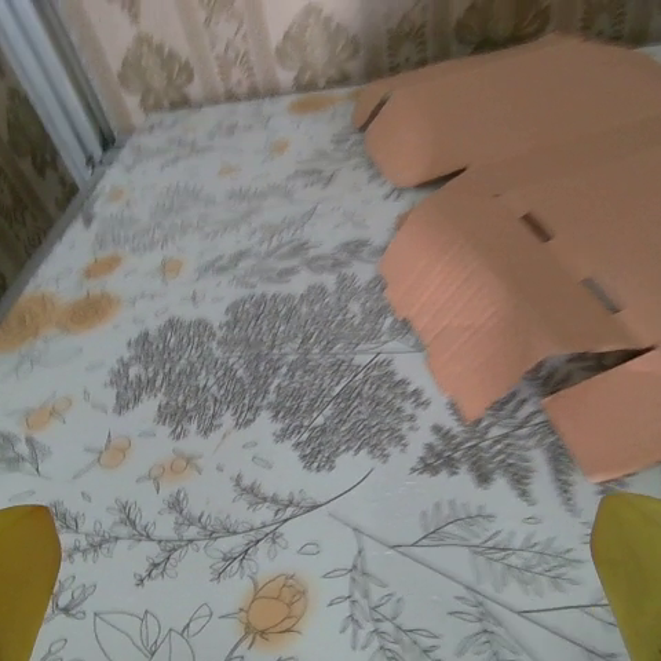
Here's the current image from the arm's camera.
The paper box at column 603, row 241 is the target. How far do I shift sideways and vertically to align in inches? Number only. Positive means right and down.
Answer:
4.5, -0.4
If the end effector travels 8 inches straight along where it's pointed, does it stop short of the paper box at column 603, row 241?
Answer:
No
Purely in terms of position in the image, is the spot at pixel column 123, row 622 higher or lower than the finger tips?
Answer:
Lower
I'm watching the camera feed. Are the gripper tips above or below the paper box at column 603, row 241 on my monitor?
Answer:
Below
